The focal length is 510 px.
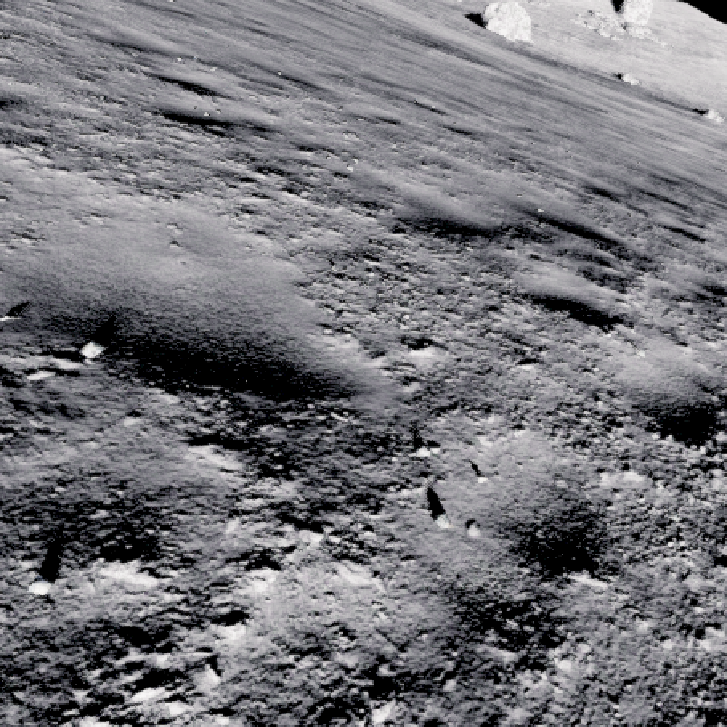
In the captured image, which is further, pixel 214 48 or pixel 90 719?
pixel 214 48

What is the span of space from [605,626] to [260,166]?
11.5ft

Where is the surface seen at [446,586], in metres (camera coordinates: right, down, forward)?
(0.24, 0.64, 1.43)

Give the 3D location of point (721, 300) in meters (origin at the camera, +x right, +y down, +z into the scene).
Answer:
(3.20, -0.56, 4.33)

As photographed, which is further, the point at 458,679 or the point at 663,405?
the point at 663,405

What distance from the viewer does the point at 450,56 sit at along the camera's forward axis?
53.4 feet

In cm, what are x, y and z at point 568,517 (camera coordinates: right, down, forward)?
(74, 55, 176)

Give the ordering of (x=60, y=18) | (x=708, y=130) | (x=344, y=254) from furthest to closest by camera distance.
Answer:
(x=708, y=130) → (x=60, y=18) → (x=344, y=254)

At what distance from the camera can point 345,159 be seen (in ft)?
14.8

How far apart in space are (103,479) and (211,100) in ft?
14.4

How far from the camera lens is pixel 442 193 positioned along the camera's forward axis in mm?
4520

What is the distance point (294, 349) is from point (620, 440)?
4.93 feet

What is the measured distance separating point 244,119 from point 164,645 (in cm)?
448

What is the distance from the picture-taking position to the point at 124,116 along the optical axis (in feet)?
12.7

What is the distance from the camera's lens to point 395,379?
2167 mm

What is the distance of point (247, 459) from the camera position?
5.36 feet

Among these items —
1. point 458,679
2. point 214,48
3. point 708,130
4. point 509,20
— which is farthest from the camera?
point 509,20

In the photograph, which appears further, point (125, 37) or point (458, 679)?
point (125, 37)

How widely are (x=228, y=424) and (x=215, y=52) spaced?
20.8 ft

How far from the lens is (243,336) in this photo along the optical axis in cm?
214

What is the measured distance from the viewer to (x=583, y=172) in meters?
7.46

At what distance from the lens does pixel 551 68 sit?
92.7 feet

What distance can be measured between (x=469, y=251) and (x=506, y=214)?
1247 mm
